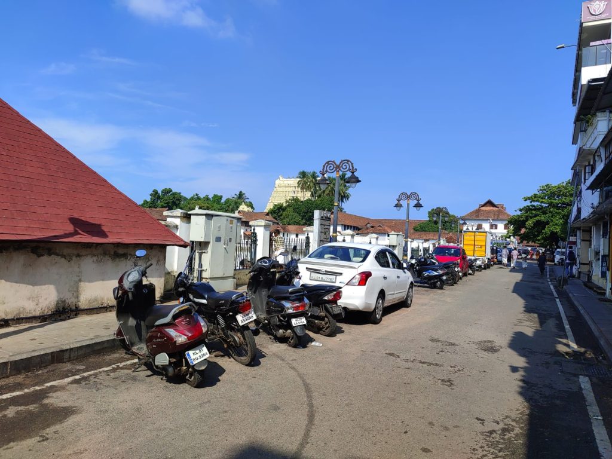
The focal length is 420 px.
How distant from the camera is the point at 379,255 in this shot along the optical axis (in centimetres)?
940

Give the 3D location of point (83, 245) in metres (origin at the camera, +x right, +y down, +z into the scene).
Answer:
(-3.95, 0.29, 7.54)

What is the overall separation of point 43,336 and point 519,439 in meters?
6.16

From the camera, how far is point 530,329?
923 centimetres

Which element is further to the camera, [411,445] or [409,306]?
[409,306]

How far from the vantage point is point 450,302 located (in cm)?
1313

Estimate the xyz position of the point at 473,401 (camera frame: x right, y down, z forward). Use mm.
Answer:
(1878, 1925, 4750)

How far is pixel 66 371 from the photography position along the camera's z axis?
516cm

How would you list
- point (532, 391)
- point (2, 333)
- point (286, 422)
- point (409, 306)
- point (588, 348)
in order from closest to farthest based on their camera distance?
point (286, 422)
point (532, 391)
point (2, 333)
point (588, 348)
point (409, 306)

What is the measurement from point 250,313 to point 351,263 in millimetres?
3426

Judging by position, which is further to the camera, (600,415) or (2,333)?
(2,333)

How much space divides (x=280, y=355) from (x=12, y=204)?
16.5ft

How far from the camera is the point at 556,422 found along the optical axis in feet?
13.9

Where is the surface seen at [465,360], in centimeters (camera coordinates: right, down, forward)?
(245, 200, 650)

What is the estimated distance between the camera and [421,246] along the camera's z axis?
33438 mm

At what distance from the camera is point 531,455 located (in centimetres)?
355

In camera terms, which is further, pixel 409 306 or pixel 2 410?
pixel 409 306

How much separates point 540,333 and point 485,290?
28.6ft

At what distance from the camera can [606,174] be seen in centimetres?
1491

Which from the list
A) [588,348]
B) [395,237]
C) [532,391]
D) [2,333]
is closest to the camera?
[532,391]

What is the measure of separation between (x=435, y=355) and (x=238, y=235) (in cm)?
653

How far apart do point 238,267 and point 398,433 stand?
29.7 ft

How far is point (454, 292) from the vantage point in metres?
16.0
